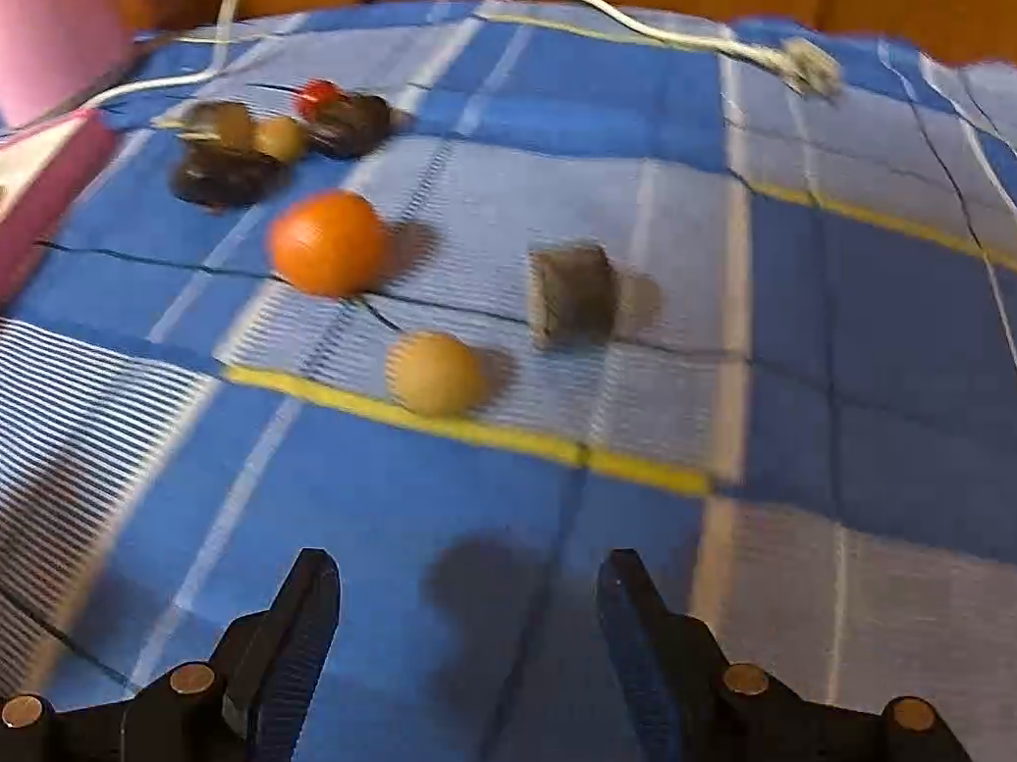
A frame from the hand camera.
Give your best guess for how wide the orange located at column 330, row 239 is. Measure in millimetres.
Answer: 42 mm
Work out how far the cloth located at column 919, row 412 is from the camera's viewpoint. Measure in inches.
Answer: 6.4 in
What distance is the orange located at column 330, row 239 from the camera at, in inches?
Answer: 7.7 in
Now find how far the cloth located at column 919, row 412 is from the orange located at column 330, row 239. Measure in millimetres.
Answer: 209 mm
